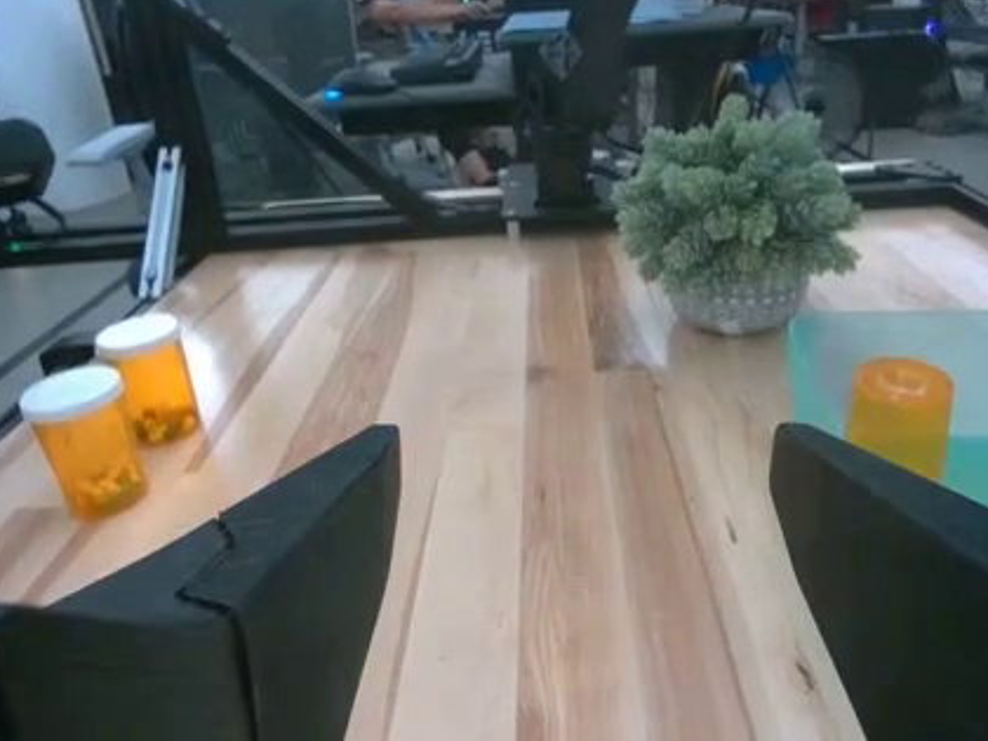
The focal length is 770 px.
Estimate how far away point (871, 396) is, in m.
0.315
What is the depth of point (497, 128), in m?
1.176
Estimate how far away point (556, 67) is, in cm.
67.3
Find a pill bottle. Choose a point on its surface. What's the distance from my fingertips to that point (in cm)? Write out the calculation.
Where the fingertips would meet: pixel (587, 452), depth ≈ 10.9 cm
Pill bottle: pixel (71, 403), depth ≈ 35.5 cm
Ahead = object depth − fingertip depth = 35.5 − 10.9 = 24.6 cm
Right of the fingertips ≈ -21.6 cm
Down from the fingertips ≈ 1.9 cm
Distance = √(ahead² + right² + down²) = √(24.6² + (-21.6)² + 1.9²) = 32.8 cm
